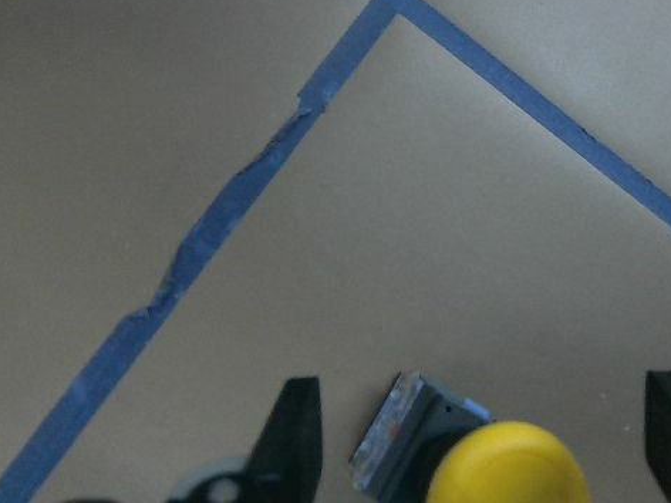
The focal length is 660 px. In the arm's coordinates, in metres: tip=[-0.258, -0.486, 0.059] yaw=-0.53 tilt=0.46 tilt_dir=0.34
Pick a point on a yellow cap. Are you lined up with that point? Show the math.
Yellow cap: at (505, 461)
Where the gripper would land: (424, 383)
Offset right in the picture ≈ 0.001 m
Offset up in the picture ≈ -0.012 m
Picture right, in the arm's axes = (cos(yaw), sin(yaw)) = (cos(-0.53), sin(-0.53)) = (0.863, -0.506)
Picture up, in the arm's axes = (-sin(yaw), cos(yaw)) = (0.506, 0.863)
Move = offset right × picture right + offset up × picture up = 0.001 × (0.863, -0.506) + (-0.012) × (0.506, 0.863) = (-0.005, -0.011) m
Goal = tip + move = (-0.258, -0.486) + (-0.005, -0.011) = (-0.263, -0.497) m
Length of the move = √((-0.005)² + (-0.011)²) = 0.012 m
Lined up (within 0.02 m)? 0.012 < 0.02, so yes
